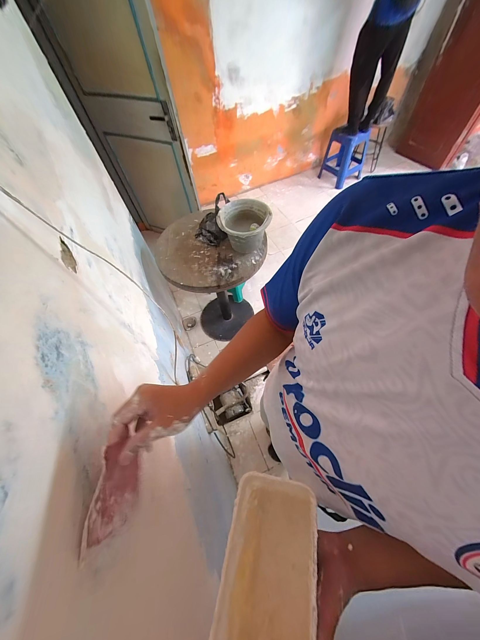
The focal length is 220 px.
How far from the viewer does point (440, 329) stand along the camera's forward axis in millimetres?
157

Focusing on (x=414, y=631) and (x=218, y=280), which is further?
(x=218, y=280)

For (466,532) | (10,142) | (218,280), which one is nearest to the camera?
(466,532)

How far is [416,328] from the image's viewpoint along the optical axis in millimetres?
169

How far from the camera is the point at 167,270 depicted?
1.136 meters

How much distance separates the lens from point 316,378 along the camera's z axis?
0.264 m

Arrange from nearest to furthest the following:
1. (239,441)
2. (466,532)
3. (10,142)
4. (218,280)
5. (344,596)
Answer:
(466,532)
(344,596)
(10,142)
(218,280)
(239,441)

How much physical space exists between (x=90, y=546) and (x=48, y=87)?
1.388 meters

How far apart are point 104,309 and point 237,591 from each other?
54.5cm

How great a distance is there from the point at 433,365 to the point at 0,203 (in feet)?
1.741

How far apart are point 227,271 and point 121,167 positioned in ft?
5.518

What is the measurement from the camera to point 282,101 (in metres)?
2.107

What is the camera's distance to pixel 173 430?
31.5 centimetres

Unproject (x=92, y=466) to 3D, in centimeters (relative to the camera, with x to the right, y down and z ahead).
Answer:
(-19.0, 18.8, 28.9)

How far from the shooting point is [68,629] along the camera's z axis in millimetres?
193

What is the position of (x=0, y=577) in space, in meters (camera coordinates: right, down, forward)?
(-0.170, 0.183, 0.160)

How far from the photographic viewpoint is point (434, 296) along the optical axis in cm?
16.2

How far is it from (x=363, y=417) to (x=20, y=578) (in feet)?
1.012

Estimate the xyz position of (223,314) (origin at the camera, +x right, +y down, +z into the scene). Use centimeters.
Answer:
(-13.4, -4.7, 185.5)

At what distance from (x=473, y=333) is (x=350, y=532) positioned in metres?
0.399

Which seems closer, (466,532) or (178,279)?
(466,532)

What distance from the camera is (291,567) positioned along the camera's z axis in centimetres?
36.7
